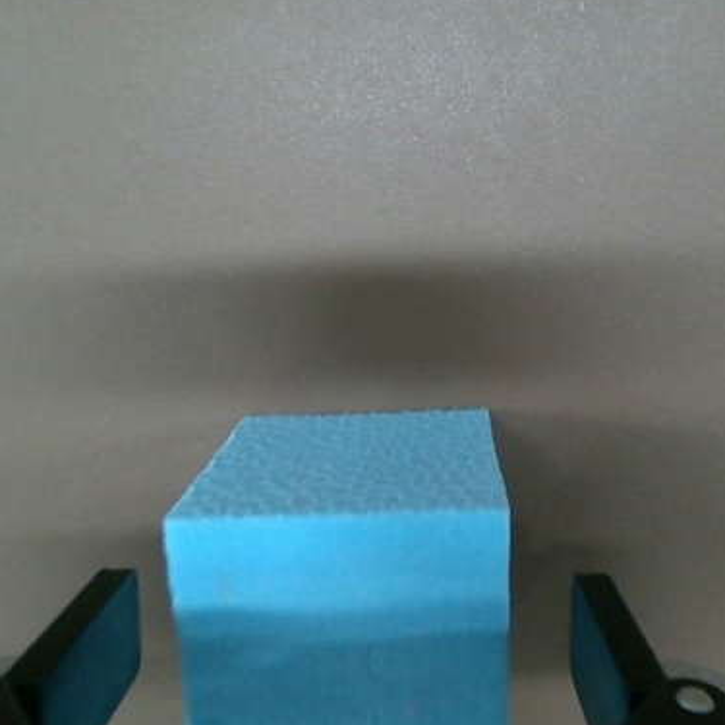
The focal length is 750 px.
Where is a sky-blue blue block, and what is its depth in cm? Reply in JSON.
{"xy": [341, 544], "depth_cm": 12.0}
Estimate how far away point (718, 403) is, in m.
0.169
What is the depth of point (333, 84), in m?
0.160
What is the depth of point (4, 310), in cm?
17.1
